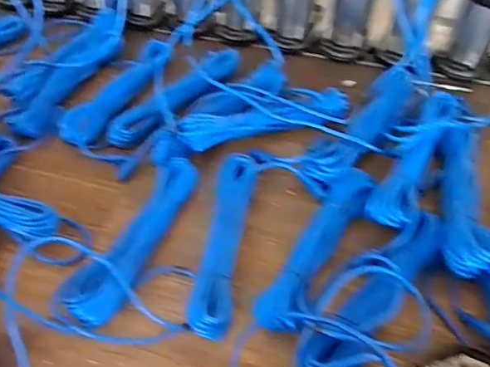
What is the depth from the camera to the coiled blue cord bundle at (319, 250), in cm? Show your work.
Opposite edges: (357, 169), (267, 329)
True span across the view ≈ 29.9 cm
Span in the image = √((357 - 267)² + (329 - 169)²) = 184 px
Focal length ≈ 500 px
Depth = focal length · true span / span in the image = 500 · 29.9 / 184 = 81.2 cm
